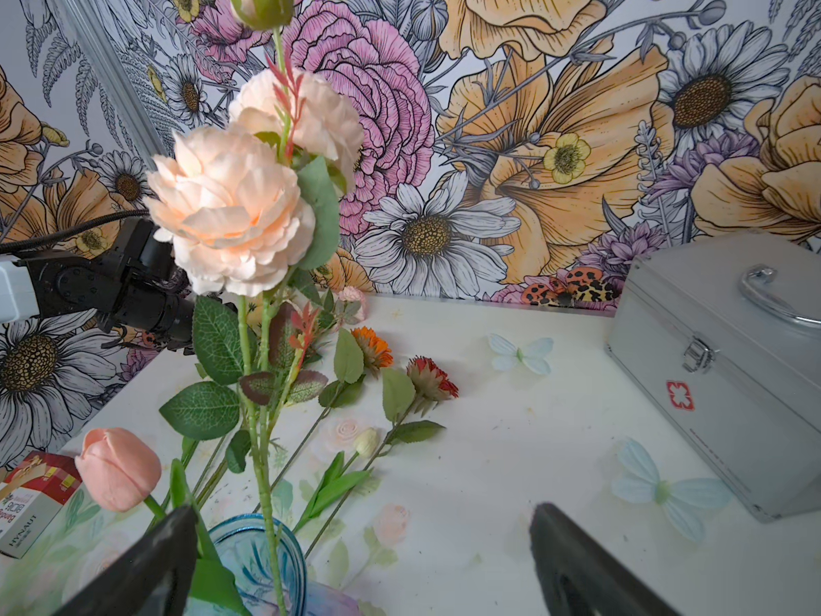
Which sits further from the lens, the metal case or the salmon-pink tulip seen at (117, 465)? the metal case
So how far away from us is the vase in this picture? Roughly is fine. 24 cm or so.
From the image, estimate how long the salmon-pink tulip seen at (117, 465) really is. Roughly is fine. Approximately 4 cm.
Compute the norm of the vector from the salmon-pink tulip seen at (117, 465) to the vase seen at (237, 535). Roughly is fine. Approximately 10 cm.
